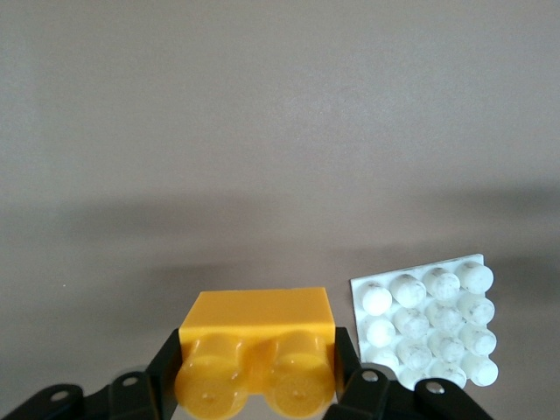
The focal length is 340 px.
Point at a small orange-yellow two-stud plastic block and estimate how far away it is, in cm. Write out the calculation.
Pixel: (251, 341)
Endpoints: (182, 355), (333, 352)
Span in the image = √((333 − 182)² + (355 − 352)²) = 151 px
Actual span ≈ 6.0 cm
Depth = focal length × actual span / span in the image = 340 × 6.0 / 151 = 13.5 cm
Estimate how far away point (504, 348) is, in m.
0.340
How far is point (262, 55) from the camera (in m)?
0.264
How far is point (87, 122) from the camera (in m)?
0.261
